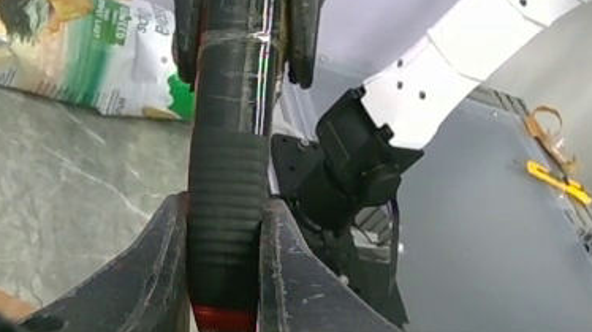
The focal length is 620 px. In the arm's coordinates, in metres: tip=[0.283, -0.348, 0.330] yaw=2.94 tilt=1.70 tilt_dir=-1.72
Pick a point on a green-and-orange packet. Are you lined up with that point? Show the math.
Green-and-orange packet: pixel (48, 35)
Where the gripper would land, going straight down: (231, 211)
Gap right in the image ≈ -0.085 m
Gap up in the image ≈ 0.334 m
Image right, in the arm's axes = (cos(yaw), sin(yaw)) = (cos(2.94), sin(2.94)) = (-0.980, 0.200)
Image up, in the arm's axes = (-sin(yaw), cos(yaw)) = (-0.200, -0.980)
Move = gap right × image right + gap up × image up = -0.085 × (-0.980, 0.200) + 0.334 × (-0.200, -0.980) = (0.016, -0.344) m
Goal = tip + move = (0.283, -0.348) + (0.016, -0.344) = (0.299, -0.692) m
Distance to move = √(0.016² + (-0.344)²) = 0.344 m
Lined up (within 0.02 m)? 0.344 ≥ 0.02, so no
